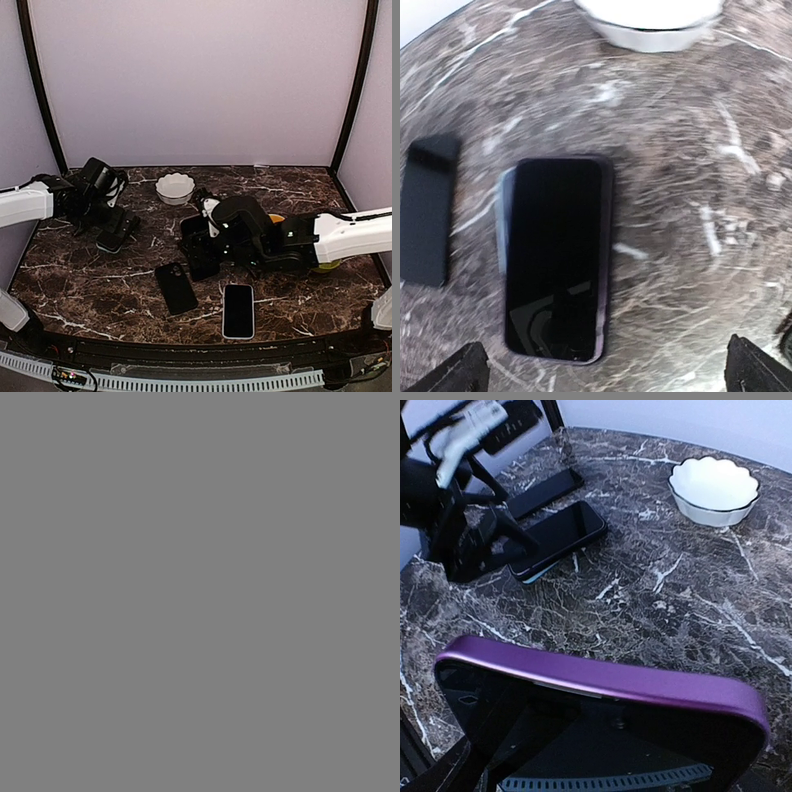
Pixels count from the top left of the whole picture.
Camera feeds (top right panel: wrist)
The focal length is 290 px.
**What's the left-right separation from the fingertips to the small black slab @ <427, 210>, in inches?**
6.6in left to line up with the small black slab @ <427, 210>.

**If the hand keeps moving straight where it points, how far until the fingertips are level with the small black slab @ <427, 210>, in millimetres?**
158mm in the pointing direction.

